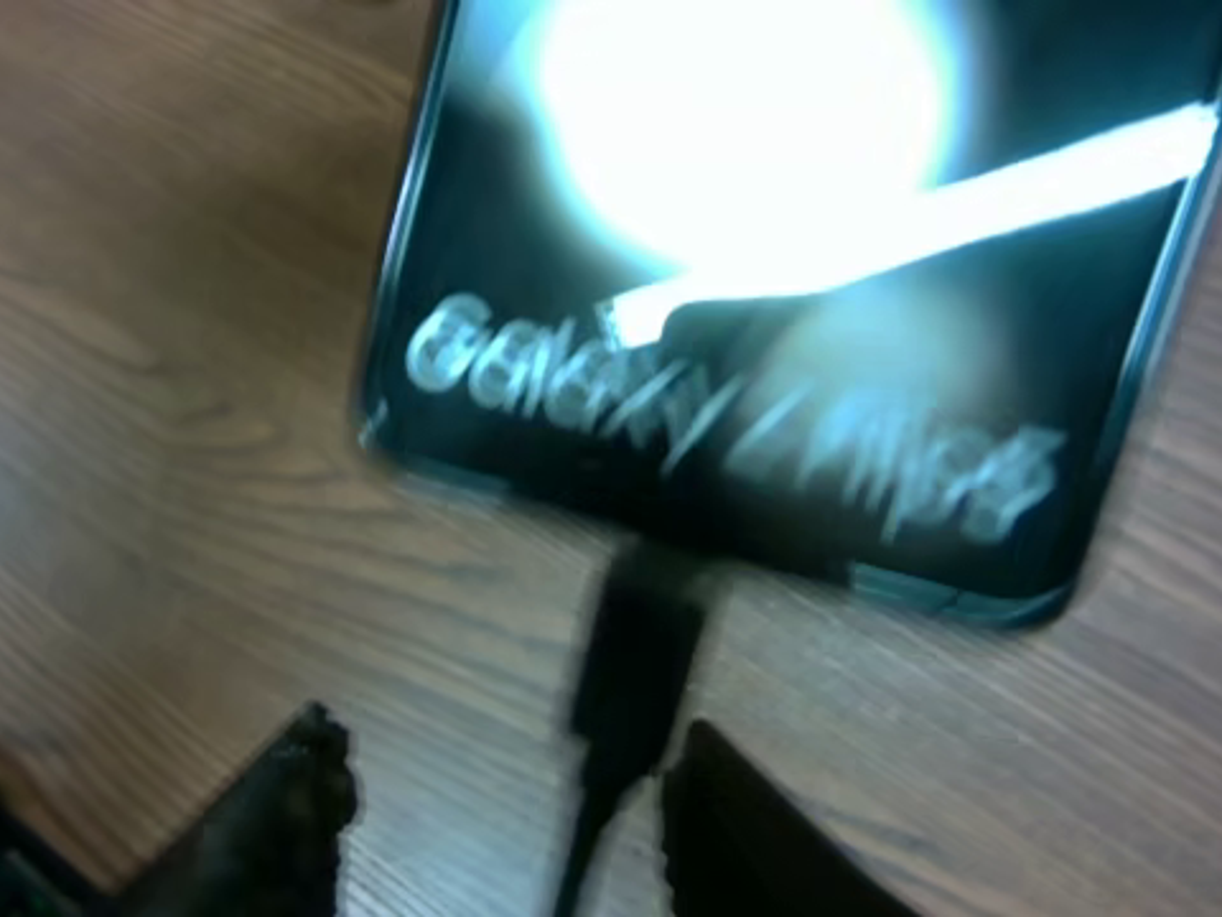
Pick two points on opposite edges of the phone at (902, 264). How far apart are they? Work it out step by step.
Physical size ≈ 6.7 cm
Edges: (409, 158), (1171, 323)
Size in the image = √((1171 - 409)² + (323 - 158)²) = 780 px
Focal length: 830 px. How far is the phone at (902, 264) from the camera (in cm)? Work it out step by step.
Depth = focal length × physical size / size in the image = 830 × 6.7 / 780 = 7.1 cm
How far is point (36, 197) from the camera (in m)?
0.398
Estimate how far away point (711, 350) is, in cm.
7.3
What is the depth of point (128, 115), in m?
0.392
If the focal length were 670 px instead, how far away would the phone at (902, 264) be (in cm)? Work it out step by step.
Depth = focal length × physical size / size in the image = 670 × 6.7 / 780 = 5.8 cm
